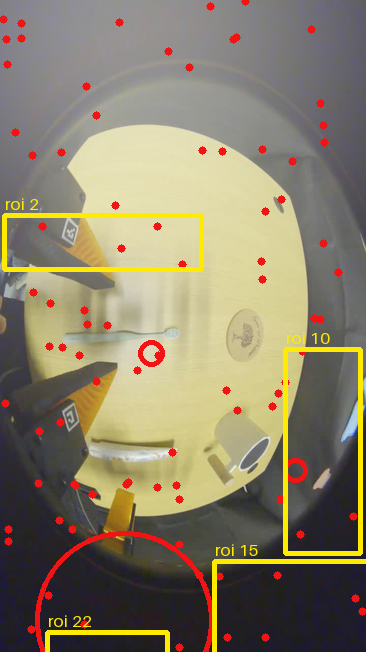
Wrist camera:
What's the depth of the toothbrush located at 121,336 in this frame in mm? Around 187 mm.
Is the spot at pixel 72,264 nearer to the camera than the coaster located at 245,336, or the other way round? The spot at pixel 72,264.
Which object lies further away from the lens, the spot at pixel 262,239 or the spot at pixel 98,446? The spot at pixel 262,239.
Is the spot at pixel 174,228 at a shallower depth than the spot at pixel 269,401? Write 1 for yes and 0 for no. 1
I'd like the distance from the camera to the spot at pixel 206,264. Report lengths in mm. Around 216 mm.
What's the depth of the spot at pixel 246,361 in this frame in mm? Around 248 mm.
